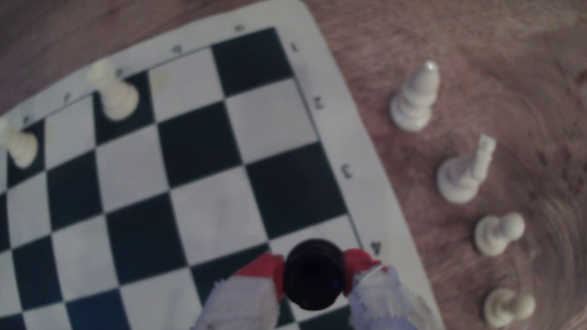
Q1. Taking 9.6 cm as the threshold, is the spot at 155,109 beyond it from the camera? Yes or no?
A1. yes

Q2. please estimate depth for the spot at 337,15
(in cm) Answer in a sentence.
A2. It's 22.1 cm away.

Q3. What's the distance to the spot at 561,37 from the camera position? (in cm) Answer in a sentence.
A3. Its depth is about 22.4 cm.

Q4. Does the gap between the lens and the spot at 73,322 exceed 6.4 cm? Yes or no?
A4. yes

